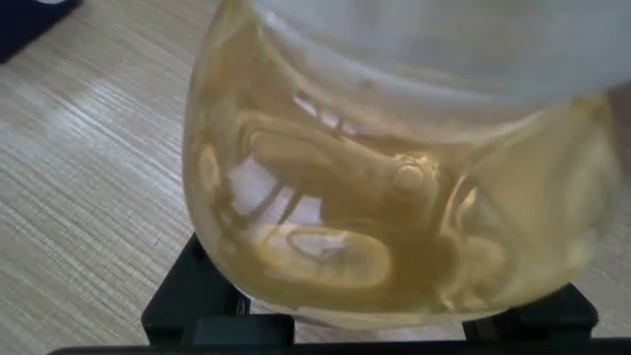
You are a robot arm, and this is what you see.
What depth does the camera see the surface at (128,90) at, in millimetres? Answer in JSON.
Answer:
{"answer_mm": 216}
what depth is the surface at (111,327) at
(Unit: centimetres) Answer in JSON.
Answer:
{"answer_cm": 15.3}
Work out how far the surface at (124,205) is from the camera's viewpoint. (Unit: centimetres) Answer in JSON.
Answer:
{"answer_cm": 18.0}
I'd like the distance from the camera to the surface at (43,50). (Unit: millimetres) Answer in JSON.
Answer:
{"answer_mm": 228}
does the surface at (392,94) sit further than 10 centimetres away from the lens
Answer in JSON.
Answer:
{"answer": true}
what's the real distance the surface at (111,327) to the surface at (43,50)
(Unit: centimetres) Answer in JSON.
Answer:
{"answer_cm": 20.3}
